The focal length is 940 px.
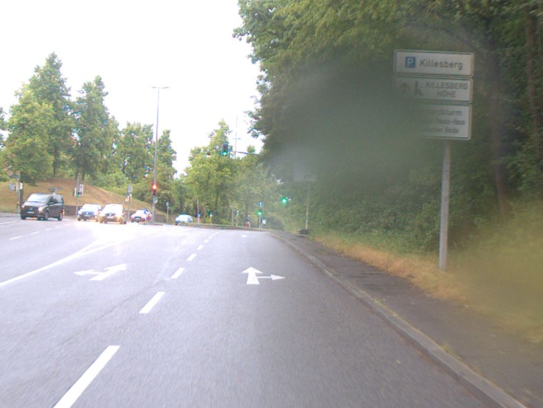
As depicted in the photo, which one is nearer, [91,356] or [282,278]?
[91,356]

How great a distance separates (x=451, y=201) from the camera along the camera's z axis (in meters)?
25.6

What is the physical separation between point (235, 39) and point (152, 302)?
10.7 metres

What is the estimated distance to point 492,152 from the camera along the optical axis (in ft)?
66.3

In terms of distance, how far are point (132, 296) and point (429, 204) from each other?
1274 centimetres

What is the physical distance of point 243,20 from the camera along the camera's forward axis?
22310mm

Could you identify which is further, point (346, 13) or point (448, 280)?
point (346, 13)

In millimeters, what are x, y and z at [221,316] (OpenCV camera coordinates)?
(-668, 1420, 12502)

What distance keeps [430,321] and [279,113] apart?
22931 mm

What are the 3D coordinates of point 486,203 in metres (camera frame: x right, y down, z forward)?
(4.92, -0.02, 21.48)

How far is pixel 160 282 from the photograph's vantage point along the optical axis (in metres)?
17.3

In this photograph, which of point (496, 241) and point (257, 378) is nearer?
point (257, 378)

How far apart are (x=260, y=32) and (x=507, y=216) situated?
737cm

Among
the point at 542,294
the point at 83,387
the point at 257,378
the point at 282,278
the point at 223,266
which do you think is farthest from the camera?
the point at 223,266

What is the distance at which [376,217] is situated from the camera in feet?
103

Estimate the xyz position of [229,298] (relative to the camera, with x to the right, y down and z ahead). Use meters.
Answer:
(-0.67, 1.43, 14.85)

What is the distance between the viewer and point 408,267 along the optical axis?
18.6 meters

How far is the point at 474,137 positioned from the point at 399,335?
10648 millimetres

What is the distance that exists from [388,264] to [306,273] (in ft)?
6.61

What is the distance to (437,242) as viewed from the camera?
23987mm

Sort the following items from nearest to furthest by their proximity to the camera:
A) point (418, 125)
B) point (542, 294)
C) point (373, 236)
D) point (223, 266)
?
point (542, 294)
point (418, 125)
point (223, 266)
point (373, 236)

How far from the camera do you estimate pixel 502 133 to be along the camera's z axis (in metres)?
20.1

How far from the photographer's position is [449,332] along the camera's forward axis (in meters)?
10.5
